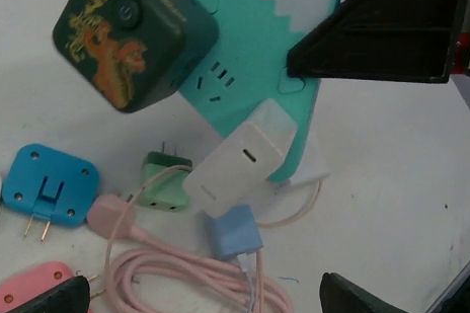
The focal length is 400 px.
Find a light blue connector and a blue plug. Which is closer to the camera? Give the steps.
Light blue connector: at (233, 237), depth ~ 34.8 cm
Blue plug: at (51, 184), depth ~ 30.7 cm
Comparison: 30.7 < 34.8
Closer: blue plug
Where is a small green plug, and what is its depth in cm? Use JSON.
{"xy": [162, 184], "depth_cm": 33.5}
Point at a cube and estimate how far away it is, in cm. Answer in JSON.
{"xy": [135, 34], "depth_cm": 17.8}
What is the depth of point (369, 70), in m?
0.20
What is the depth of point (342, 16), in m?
0.20
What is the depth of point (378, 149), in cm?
49.6
